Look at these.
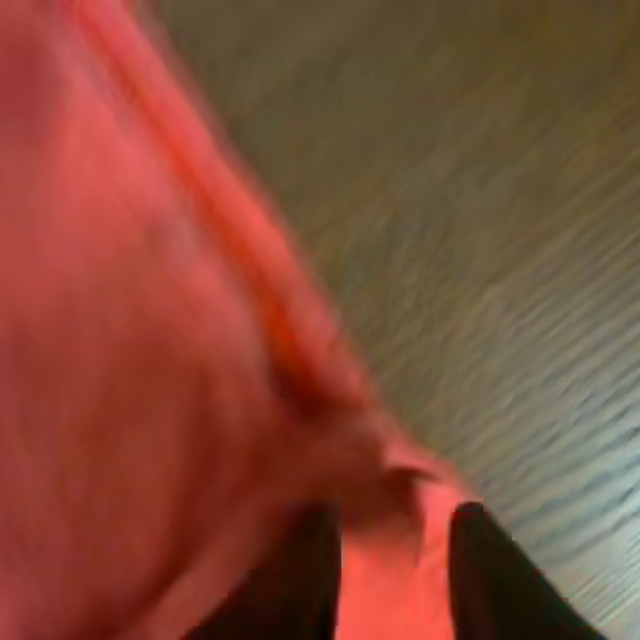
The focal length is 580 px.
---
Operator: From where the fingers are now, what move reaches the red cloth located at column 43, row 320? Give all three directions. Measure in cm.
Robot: left by 8.2 cm, up by 1.5 cm, forward by 4.9 cm
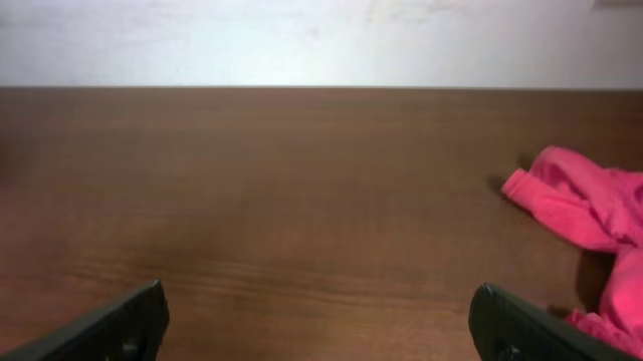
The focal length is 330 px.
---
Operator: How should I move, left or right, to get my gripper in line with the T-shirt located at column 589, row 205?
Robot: right
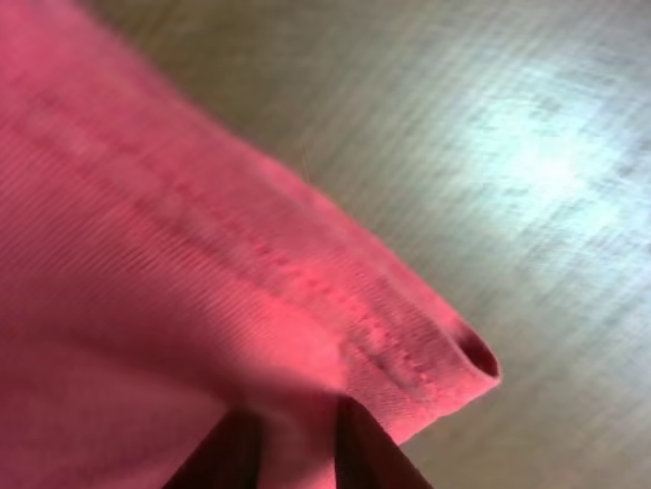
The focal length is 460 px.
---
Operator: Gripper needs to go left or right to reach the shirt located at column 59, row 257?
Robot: left
